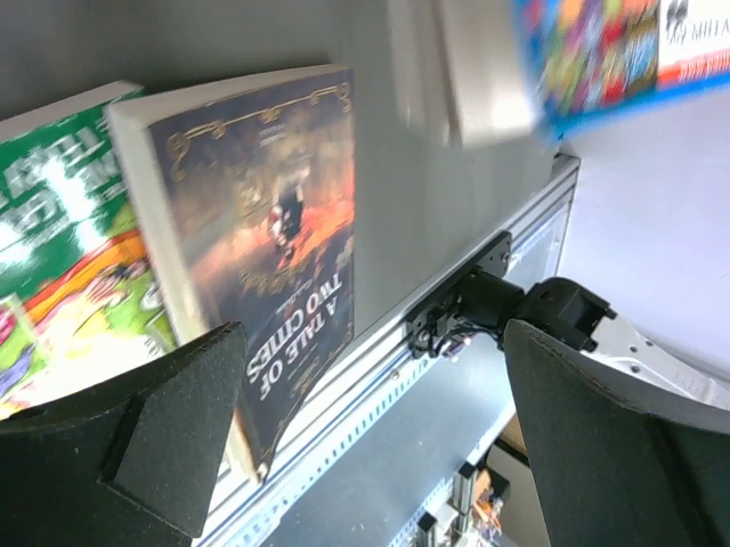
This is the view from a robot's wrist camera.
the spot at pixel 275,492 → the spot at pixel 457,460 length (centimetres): 49.0
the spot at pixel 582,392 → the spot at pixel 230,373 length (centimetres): 9.7
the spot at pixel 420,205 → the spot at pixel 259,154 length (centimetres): 21.0
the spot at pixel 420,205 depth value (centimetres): 40.1
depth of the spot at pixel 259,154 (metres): 0.216
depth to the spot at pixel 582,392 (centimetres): 9.0
